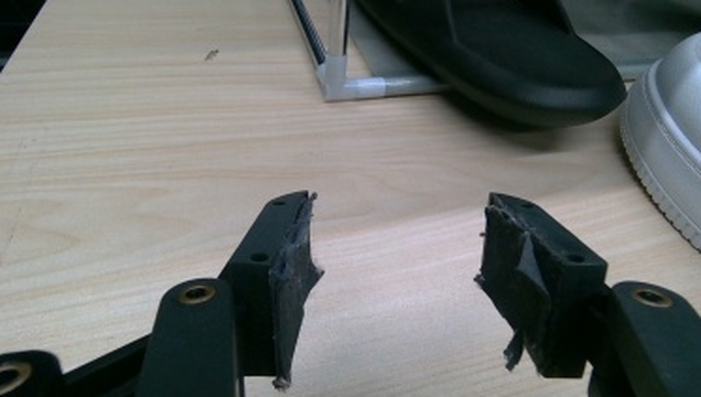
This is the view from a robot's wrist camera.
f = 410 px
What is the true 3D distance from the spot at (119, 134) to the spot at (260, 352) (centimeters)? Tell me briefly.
It comes to 17.1 centimetres.

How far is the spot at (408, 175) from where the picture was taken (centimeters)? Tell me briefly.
The spot at (408, 175) sits about 19.7 centimetres away.

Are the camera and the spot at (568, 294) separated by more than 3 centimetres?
Yes

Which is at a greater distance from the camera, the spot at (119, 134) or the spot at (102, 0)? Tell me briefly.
The spot at (102, 0) is the farther one.

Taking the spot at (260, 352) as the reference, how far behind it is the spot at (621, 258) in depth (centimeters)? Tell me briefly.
It's 9.5 centimetres farther away.

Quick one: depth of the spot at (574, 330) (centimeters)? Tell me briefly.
Approximately 7.3 centimetres.

